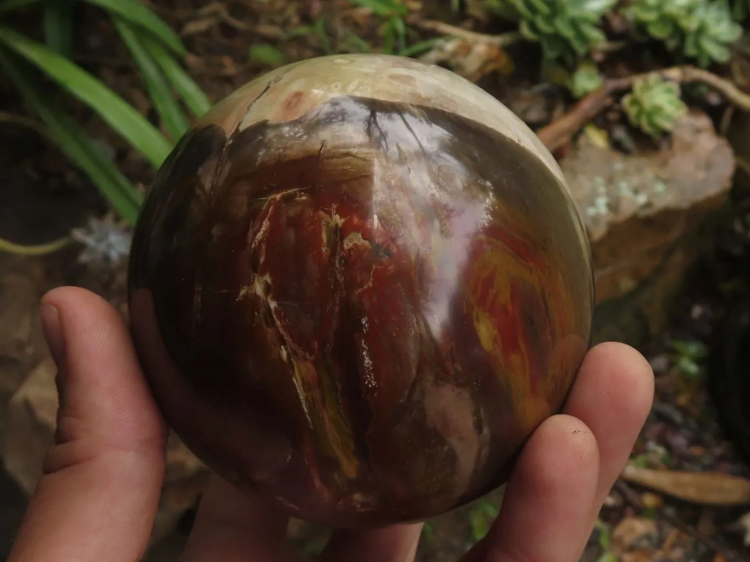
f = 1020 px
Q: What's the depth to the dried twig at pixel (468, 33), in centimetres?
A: 52.9
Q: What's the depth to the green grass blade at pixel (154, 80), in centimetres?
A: 47.1
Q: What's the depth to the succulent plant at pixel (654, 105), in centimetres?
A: 52.2
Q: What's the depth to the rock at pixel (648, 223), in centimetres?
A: 52.5
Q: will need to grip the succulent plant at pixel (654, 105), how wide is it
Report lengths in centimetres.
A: 3.2
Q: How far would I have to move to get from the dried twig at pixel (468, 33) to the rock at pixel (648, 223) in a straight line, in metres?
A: 0.135
